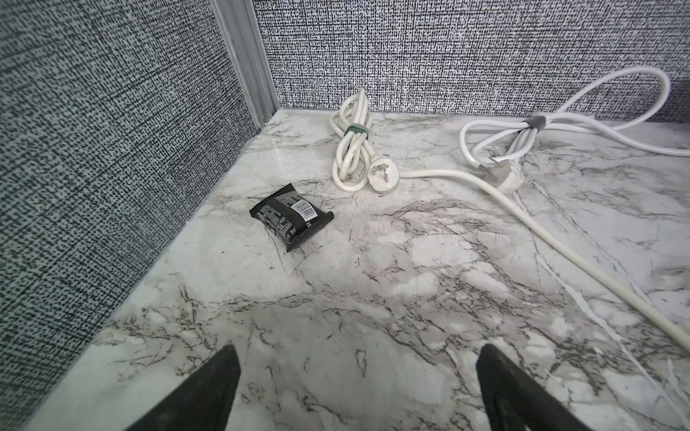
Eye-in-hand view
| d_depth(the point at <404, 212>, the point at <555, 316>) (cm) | 7 |
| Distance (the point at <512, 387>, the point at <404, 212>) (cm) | 18 |
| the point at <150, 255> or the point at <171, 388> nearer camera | point at <171, 388> |
